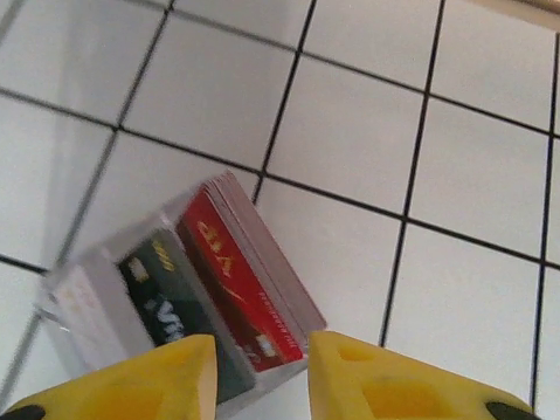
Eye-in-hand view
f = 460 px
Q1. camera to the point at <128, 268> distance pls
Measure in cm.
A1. Around 23 cm.

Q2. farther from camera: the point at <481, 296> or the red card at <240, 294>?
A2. The point at <481, 296> is the more distant one.

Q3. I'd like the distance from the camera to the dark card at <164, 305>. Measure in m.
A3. Its depth is about 0.22 m.

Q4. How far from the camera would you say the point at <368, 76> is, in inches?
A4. That's 13 in.

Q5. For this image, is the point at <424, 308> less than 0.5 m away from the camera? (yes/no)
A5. Yes

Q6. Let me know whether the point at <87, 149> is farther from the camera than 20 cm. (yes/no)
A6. Yes

